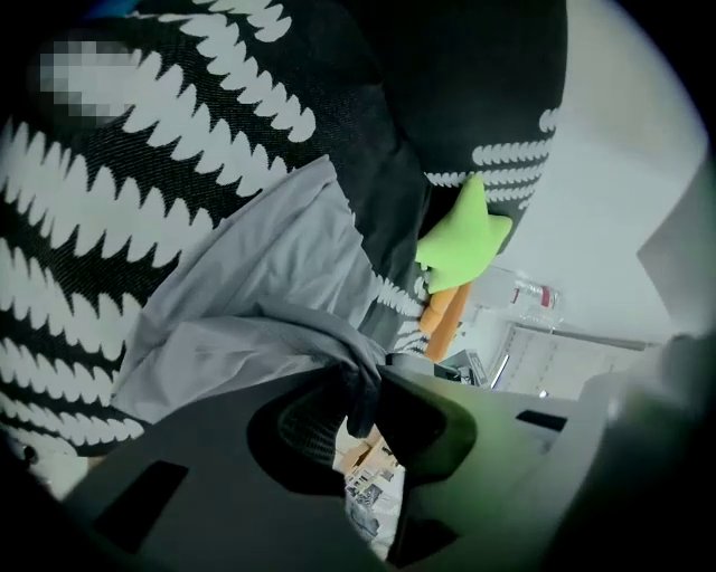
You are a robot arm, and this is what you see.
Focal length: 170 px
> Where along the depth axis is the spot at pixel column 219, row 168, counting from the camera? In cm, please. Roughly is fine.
8 cm
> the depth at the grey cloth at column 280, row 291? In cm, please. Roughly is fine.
14 cm
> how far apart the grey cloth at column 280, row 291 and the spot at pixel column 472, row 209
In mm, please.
412 mm
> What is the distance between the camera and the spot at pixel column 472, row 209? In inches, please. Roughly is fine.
13 in
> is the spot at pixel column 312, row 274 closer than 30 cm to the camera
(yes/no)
yes
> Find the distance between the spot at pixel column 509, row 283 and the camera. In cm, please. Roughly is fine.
92 cm
